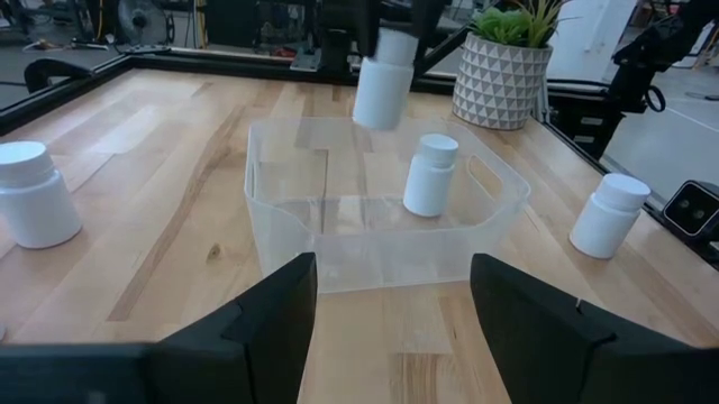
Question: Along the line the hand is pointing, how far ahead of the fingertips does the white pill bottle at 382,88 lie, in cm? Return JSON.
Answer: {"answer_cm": 18.5}

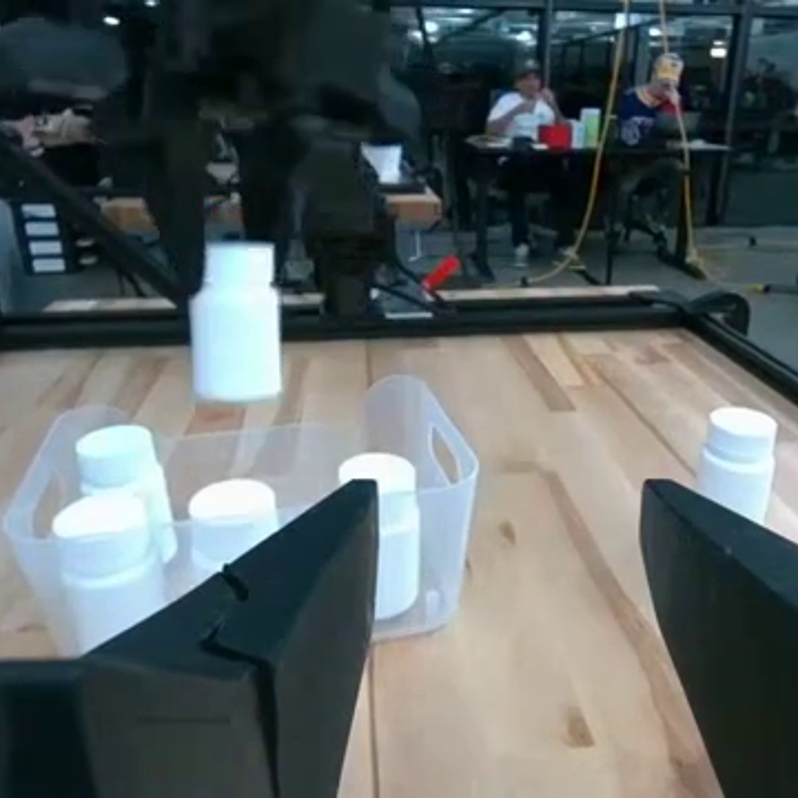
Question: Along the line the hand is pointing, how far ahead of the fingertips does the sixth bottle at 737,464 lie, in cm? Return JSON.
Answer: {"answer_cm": 26.2}

